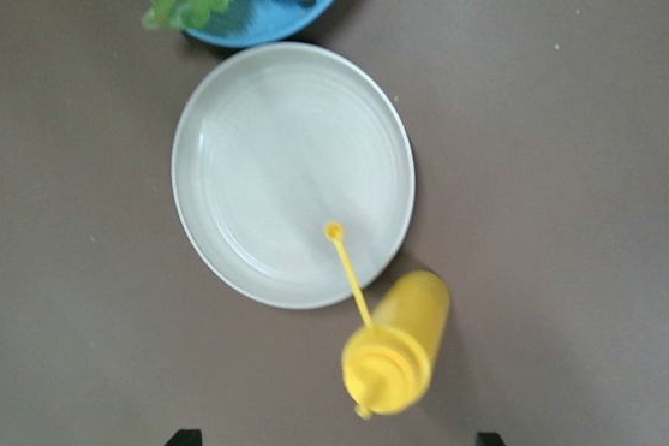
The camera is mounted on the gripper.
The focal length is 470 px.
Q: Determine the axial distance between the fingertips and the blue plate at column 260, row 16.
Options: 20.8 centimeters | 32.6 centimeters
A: 20.8 centimeters
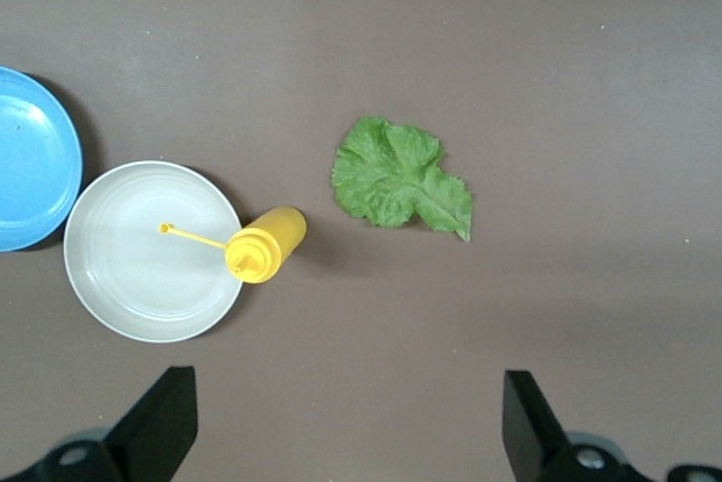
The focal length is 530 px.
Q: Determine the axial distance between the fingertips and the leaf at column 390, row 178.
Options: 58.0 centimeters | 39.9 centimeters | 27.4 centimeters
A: 39.9 centimeters
